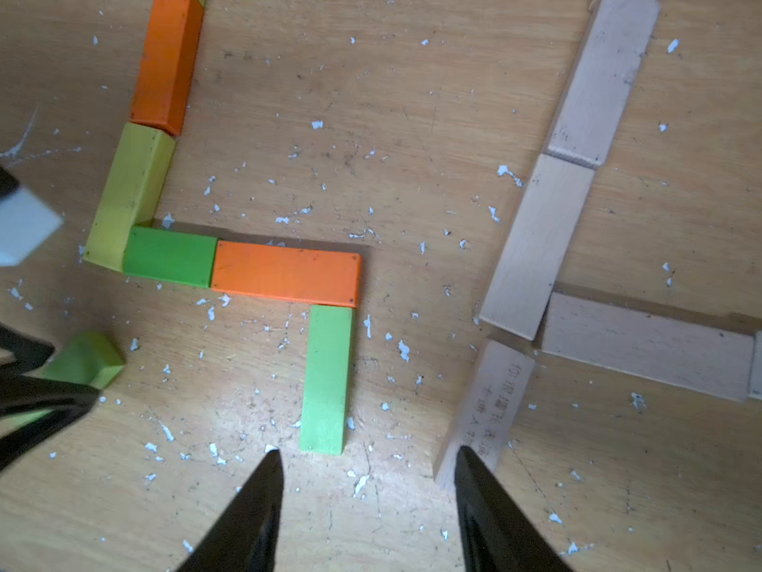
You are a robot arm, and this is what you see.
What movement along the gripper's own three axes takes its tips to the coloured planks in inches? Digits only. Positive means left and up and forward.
[1.8, 0.3, 4.1]
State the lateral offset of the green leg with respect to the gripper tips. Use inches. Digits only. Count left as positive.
0.8
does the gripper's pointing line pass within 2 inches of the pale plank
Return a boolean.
False
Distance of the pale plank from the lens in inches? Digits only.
6.4
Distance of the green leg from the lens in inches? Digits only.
7.1
